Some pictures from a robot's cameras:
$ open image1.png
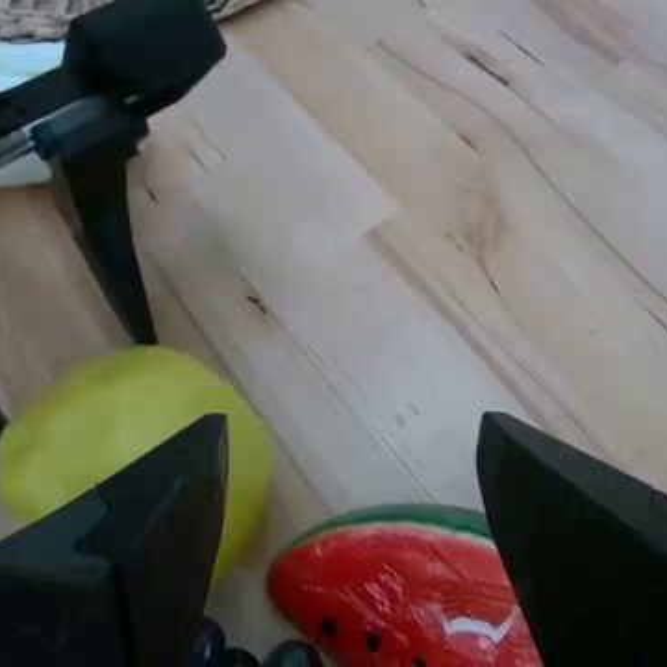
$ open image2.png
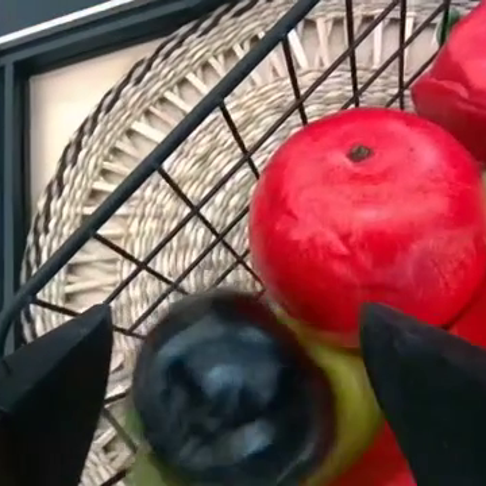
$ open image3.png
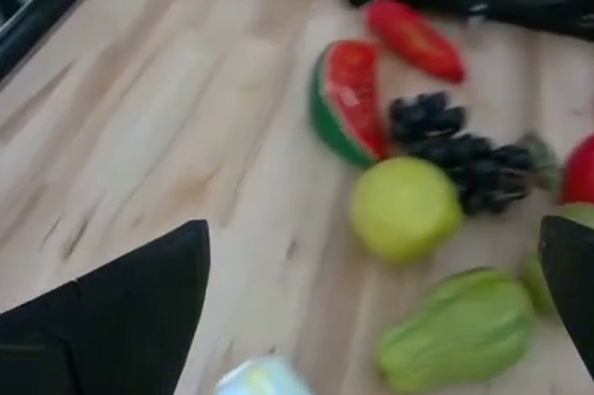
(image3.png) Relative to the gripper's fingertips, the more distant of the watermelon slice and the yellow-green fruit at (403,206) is the watermelon slice.
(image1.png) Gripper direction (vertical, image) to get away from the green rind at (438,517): up.
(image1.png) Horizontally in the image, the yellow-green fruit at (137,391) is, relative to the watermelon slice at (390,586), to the left.
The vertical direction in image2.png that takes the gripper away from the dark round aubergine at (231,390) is up.
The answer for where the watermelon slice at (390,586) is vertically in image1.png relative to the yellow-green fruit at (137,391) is down.
